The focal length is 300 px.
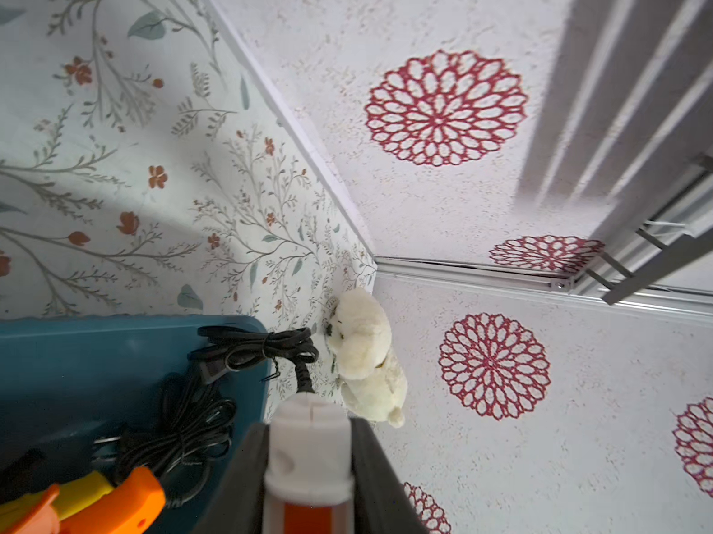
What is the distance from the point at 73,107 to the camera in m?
0.152

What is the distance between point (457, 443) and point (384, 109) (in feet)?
2.093

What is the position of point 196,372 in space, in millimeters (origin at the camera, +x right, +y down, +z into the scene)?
(-134, 83, 237)

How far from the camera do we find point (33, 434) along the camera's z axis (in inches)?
5.78

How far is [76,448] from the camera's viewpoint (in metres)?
0.167

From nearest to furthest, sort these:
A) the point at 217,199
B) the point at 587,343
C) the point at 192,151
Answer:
1. the point at 192,151
2. the point at 217,199
3. the point at 587,343

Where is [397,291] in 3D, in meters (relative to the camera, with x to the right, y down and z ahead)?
(0.098, 0.059, 0.811)

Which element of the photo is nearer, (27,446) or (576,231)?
(27,446)

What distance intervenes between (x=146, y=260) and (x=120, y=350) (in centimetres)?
6.1

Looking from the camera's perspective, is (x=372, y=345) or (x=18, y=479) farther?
(x=372, y=345)

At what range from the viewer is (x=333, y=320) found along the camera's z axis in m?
0.507

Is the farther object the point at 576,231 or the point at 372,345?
the point at 576,231

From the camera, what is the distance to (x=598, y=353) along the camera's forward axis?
652 mm

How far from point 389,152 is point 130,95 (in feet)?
1.016

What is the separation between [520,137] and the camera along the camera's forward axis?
36.0 cm

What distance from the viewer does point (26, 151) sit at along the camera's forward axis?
135 mm

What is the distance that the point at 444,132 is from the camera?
1.209 feet

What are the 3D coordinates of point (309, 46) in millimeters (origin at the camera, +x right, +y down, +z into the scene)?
(-47, -199, 286)

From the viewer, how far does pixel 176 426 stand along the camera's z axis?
0.723 ft

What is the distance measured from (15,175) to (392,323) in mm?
731

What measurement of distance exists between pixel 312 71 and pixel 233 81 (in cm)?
9.1

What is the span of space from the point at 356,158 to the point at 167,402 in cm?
36.3

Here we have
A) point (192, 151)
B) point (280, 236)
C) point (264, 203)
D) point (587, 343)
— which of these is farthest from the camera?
point (587, 343)
